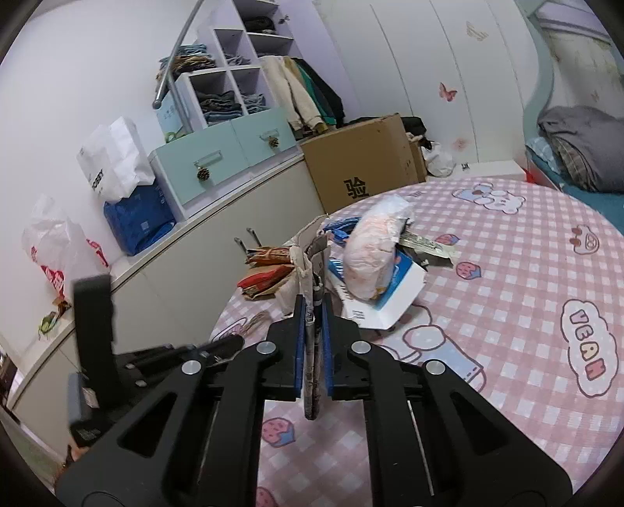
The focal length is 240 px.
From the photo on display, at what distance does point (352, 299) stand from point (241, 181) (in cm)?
91.8

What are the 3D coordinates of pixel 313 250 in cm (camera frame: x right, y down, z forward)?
(0.0, 0.5, 13.6)

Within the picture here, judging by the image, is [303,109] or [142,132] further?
[303,109]

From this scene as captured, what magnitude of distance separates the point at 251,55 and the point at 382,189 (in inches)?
41.77

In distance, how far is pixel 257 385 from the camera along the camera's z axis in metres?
0.06

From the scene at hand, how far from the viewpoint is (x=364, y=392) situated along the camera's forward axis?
6.5 cm

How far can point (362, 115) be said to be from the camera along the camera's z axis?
1.49 metres

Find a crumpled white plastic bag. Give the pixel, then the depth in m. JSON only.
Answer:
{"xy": [374, 257], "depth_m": 0.188}

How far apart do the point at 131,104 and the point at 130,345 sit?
3.664 feet

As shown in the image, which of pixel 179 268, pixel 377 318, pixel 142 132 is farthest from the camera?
pixel 142 132

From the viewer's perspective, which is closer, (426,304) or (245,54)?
(426,304)

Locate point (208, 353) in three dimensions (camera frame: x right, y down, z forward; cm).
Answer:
(-8.6, 9.3, 16.9)

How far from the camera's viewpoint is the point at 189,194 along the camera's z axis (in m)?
0.81

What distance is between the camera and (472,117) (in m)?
1.15

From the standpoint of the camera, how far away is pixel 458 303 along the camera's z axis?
0.608 feet

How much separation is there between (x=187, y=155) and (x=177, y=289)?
0.50 metres

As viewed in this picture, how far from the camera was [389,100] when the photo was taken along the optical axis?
1.37m

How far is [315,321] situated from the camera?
11.4 cm
